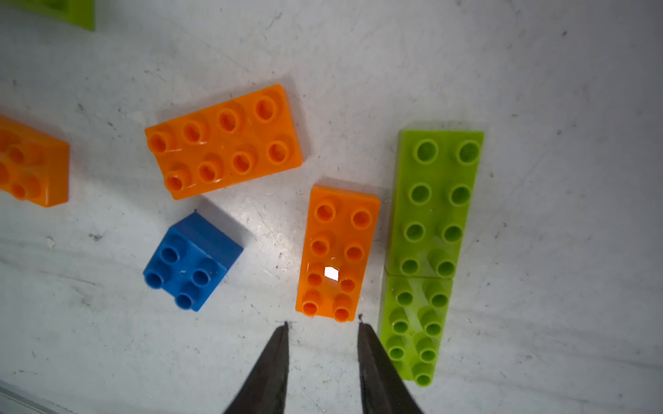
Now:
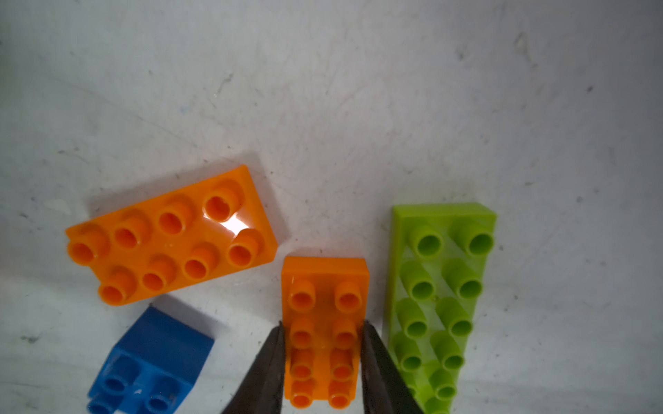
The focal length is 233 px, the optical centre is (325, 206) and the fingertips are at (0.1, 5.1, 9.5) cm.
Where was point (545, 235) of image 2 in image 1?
[530, 165]
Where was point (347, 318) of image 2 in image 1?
[359, 235]
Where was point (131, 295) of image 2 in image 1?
[188, 185]
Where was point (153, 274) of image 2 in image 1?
[207, 167]
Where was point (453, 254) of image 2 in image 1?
[446, 163]
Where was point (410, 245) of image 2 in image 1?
[410, 154]
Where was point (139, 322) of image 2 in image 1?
[187, 219]
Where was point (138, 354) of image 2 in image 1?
[187, 236]
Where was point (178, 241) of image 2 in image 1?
[228, 143]
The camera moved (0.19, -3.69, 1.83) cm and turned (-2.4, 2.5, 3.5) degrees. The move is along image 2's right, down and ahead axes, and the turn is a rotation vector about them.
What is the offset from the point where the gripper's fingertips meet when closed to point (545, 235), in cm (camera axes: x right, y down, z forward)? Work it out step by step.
Same point in image 1: (530, 165)
Lens distortion: small
Without the rotation = (530, 165) rotated by (2.4, -2.5, -3.5) degrees = (511, 145)
Disparity in y = 145 − 235 = -90 px
Pixels from centre = 145 − 206 = -61 px
Depth = (focal length × move down − pixels from centre × move ahead) ÷ disparity = (233 × (-3.69) − (-61) × 1.83) ÷ (-90) = (-859.77 − (-111.63)) ÷ (-90) = -748.14 ÷ (-90) = 8.3 cm
Right of the camera = (x − centre x) × depth ÷ focal length = (545 − 325) × 8.3 ÷ 233 = 7.8 cm
Down from the camera = (y − centre y) × depth ÷ focal length = (235 − 206) × 8.3 ÷ 233 = 1.0 cm
Offset = (right, down, depth) − fingertips = (7.8, 1.0, 8.3) − (0.1, 5.1, 9.5) = (7.7, -4.1, -1.2) cm
Between the fingers? no
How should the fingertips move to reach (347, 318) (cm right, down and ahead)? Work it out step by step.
Same point in image 1: (359, 235)
Lens distortion: small
Without the rotation = (359, 235) rotated by (2.4, -2.5, -3.5) degrees = (350, 223)
Disparity in y = 223 − 318 = -95 px
Pixels from centre = 223 − 206 = 17 px
Depth = (focal length × move down − pixels from centre × move ahead) ÷ disparity = (233 × (-3.69) − 17 × 1.83) ÷ (-95) = (-859.77 − 31.11) ÷ (-95) = -890.88 ÷ (-95) = 9.4 cm
Right of the camera ≈ 0.9 cm
Down from the camera ≈ 4.2 cm
Offset = (right, down, depth) − fingertips = (0.9, 4.2, 9.4) − (0.1, 5.1, 9.5) = (0.8, -0.9, -0.1) cm
Between the fingers? yes
